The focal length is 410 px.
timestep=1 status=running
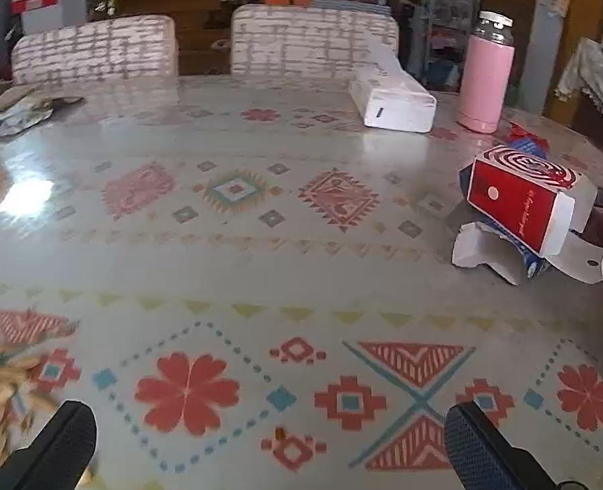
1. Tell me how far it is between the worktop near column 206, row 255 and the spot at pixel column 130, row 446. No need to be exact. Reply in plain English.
The 3D distance between the worktop near column 206, row 255 and the spot at pixel column 130, row 446 comes to 151 mm.
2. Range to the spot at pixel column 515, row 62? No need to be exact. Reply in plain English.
The distance from the camera to the spot at pixel column 515, row 62 is 2981 mm.
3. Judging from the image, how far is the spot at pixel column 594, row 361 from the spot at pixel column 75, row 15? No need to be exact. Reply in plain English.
The spot at pixel column 594, row 361 and the spot at pixel column 75, row 15 are 3130 mm apart.
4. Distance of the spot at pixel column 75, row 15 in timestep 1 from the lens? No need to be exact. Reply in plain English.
The photo places the spot at pixel column 75, row 15 in timestep 1 at a depth of 2208 mm.
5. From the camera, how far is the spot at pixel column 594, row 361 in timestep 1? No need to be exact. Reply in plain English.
Along the camera's viewing axis, the spot at pixel column 594, row 361 in timestep 1 is 230 mm out.
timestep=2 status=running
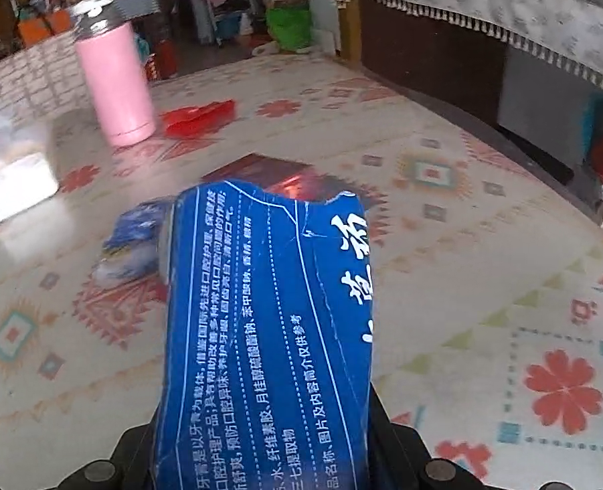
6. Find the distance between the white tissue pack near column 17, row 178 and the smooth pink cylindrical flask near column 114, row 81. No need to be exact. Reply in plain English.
The white tissue pack near column 17, row 178 and the smooth pink cylindrical flask near column 114, row 81 are 149 mm apart.
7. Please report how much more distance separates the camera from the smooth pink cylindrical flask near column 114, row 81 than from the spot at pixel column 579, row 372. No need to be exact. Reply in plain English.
In this image, the smooth pink cylindrical flask near column 114, row 81 is behind the spot at pixel column 579, row 372 by roughly 199 mm.
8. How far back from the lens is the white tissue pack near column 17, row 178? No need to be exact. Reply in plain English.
The white tissue pack near column 17, row 178 has a depth from the camera of 356 mm.
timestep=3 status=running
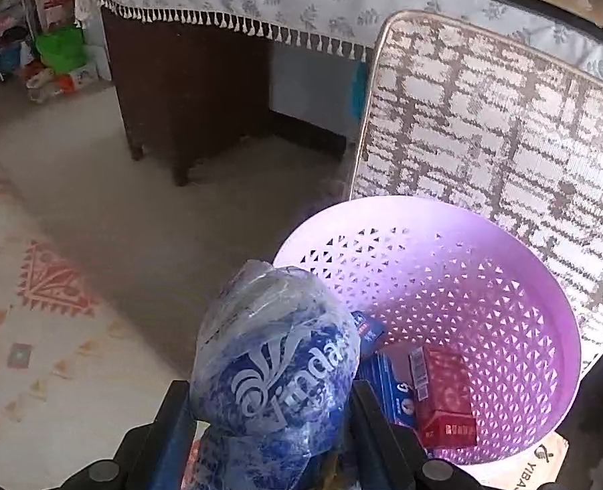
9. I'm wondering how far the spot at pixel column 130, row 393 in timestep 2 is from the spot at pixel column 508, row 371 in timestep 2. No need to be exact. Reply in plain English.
The estimated distance from the spot at pixel column 130, row 393 in timestep 2 to the spot at pixel column 508, row 371 in timestep 2 is 219 mm.
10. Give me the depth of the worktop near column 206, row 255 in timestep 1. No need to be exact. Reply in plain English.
The range from the camera to the worktop near column 206, row 255 in timestep 1 is 290 mm.
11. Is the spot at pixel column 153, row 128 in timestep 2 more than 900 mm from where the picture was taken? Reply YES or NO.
NO
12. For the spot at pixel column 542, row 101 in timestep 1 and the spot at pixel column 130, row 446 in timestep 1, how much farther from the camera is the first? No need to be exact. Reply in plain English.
The offset in depth of the spot at pixel column 542, row 101 in timestep 1 relative to the spot at pixel column 130, row 446 in timestep 1 is 2358 mm.
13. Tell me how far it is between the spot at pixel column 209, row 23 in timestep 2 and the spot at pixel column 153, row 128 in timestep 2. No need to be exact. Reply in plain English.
distance from the spot at pixel column 209, row 23 in timestep 2 to the spot at pixel column 153, row 128 in timestep 2 is roughly 3706 mm
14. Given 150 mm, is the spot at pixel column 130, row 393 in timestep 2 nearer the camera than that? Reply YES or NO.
NO
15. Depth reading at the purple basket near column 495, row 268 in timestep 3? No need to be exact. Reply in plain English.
The camera sees the purple basket near column 495, row 268 in timestep 3 at a depth of 309 mm.
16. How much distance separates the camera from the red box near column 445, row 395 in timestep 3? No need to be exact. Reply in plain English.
Measured from the camera, the red box near column 445, row 395 in timestep 3 is 315 mm away.
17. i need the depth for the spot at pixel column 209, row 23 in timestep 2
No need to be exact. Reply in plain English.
The spot at pixel column 209, row 23 in timestep 2 is at a depth of 3497 mm.
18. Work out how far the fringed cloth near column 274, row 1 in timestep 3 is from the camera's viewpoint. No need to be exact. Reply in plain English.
Relative to the camera, the fringed cloth near column 274, row 1 in timestep 3 sits at a depth of 827 mm.
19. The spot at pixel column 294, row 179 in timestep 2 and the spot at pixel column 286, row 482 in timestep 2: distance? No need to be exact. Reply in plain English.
The Euclidean distance from the spot at pixel column 294, row 179 in timestep 2 to the spot at pixel column 286, row 482 in timestep 2 measures 228 mm.
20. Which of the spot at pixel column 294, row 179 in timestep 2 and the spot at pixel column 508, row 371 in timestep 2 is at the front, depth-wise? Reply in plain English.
In the depth comparison of the spot at pixel column 294, row 179 in timestep 2 and the spot at pixel column 508, row 371 in timestep 2, the closer one is the spot at pixel column 508, row 371 in timestep 2.
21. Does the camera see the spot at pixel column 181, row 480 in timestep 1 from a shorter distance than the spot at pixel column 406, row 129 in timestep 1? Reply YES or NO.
YES
